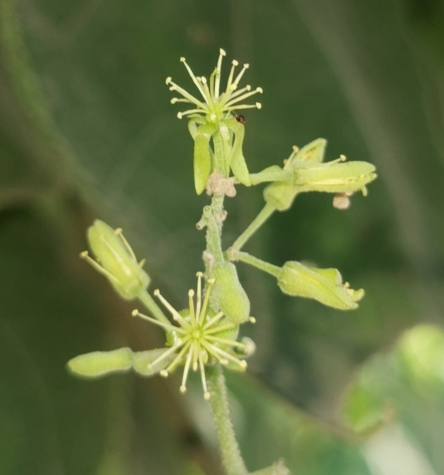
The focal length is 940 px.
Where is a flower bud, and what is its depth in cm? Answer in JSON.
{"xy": [318, 285], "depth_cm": 11.3}
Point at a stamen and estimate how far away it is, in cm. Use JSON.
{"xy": [203, 377], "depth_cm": 10.9}
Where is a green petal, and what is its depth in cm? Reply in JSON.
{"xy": [202, 156], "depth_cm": 11.0}
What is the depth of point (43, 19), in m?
0.142
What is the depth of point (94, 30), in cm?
14.6
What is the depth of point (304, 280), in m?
0.114
